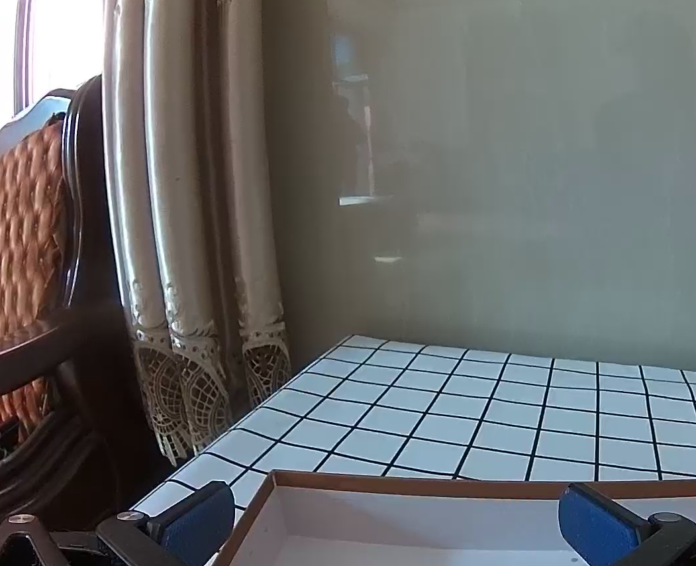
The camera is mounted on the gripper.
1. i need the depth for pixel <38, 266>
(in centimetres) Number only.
61.5
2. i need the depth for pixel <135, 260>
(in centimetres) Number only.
53.7
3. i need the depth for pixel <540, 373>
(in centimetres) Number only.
44.4
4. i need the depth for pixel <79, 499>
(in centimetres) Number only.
55.1
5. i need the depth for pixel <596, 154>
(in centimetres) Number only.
44.7
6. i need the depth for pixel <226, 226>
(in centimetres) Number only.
55.8
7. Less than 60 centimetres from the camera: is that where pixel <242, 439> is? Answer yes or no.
Yes.
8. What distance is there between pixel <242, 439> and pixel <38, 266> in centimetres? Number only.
46.4
